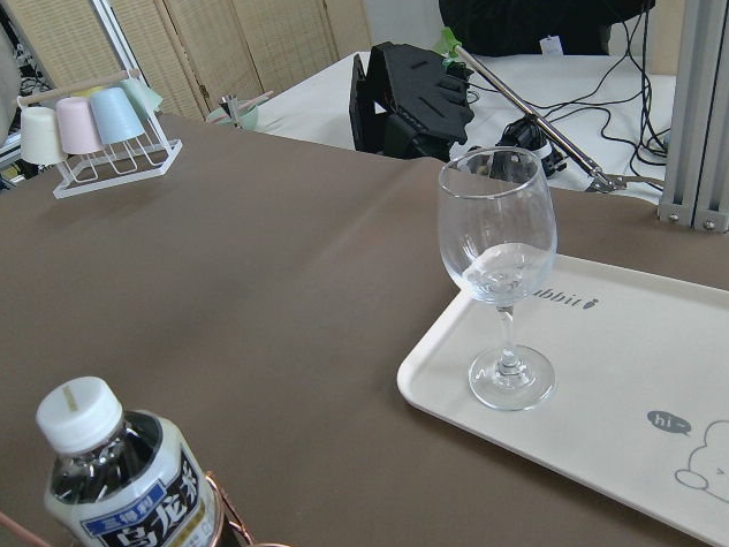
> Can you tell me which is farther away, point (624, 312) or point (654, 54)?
It's point (654, 54).
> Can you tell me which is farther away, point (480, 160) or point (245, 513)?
It's point (245, 513).
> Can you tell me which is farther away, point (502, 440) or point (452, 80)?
It's point (452, 80).
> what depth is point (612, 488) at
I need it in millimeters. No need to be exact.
355 millimeters, roughly.
